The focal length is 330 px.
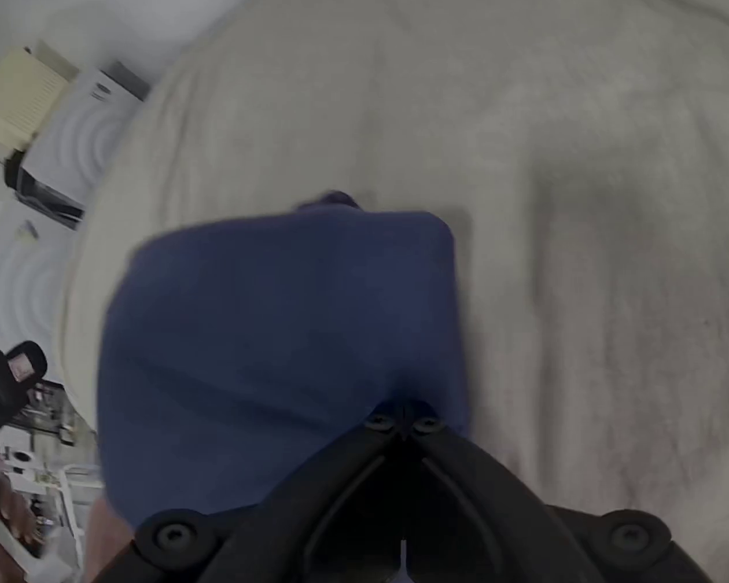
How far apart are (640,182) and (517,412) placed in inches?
3.78

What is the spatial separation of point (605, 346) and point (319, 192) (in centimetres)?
15.6

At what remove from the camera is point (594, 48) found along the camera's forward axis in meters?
0.102

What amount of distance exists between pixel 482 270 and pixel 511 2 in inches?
6.96

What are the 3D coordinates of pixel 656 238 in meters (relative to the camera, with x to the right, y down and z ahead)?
(0.100, -0.016, 0.081)

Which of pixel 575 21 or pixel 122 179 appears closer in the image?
pixel 575 21

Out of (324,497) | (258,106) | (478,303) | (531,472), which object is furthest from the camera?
(258,106)

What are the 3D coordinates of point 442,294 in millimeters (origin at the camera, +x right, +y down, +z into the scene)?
(29, 1, 118)

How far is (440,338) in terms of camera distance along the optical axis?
11.5cm

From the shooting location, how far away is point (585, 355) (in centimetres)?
9.1

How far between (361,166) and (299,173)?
47 mm

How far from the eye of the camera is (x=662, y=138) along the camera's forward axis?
82 mm

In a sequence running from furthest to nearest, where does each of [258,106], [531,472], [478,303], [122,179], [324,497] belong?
[122,179], [258,106], [478,303], [531,472], [324,497]

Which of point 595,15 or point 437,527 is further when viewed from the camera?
point 595,15

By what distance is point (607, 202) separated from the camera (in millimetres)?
95

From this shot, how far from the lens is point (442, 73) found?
15.0cm

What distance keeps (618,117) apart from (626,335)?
90 millimetres

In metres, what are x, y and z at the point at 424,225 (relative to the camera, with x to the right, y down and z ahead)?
(0.023, -0.026, 0.124)

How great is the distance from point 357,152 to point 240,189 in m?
0.102

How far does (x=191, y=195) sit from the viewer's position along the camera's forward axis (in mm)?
266

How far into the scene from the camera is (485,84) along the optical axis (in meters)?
0.133

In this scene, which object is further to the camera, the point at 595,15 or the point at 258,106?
the point at 258,106

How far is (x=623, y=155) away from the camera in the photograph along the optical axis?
9.2 cm
